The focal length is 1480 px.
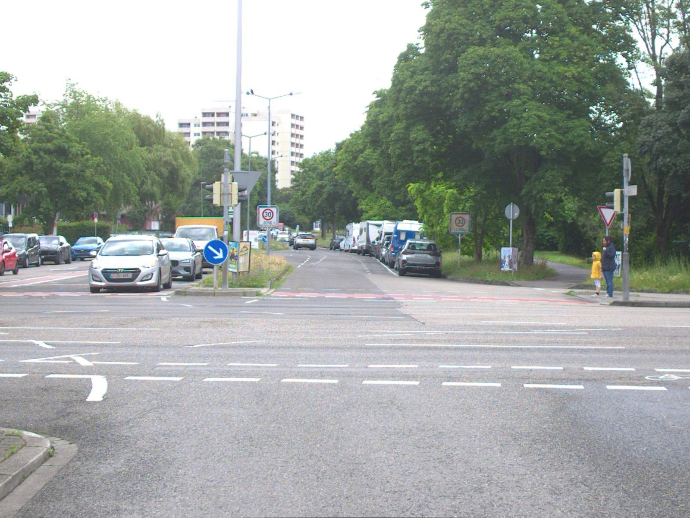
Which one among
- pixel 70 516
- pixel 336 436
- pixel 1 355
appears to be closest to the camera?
pixel 70 516

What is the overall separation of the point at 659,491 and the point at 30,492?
345 cm

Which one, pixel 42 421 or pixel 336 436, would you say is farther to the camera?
pixel 42 421

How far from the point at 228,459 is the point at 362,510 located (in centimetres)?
165

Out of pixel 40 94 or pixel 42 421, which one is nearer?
pixel 42 421

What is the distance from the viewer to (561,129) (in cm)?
5438

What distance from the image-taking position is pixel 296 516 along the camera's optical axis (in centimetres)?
748

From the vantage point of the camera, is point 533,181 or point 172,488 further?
point 533,181

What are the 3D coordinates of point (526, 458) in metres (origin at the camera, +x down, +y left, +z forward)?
(1.22, -1.12, 9.13)

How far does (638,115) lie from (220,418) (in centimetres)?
4704

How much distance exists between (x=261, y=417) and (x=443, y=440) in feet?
5.17

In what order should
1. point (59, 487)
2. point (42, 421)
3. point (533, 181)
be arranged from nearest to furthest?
1. point (59, 487)
2. point (42, 421)
3. point (533, 181)

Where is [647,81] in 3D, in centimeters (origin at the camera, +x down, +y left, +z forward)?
(-684, -1174, 5737)

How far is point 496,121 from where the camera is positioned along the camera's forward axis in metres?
55.8

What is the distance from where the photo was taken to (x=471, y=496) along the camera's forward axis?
7990 millimetres

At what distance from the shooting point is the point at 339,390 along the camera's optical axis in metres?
12.4

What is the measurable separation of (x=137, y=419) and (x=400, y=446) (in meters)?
2.21

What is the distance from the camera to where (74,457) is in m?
9.22

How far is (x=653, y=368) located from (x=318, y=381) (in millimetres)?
3815

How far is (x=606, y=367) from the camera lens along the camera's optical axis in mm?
14976

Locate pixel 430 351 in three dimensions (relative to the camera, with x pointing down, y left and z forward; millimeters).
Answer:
(1069, -990, 17211)

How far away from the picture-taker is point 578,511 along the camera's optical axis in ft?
25.1

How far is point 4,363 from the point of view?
1486 cm
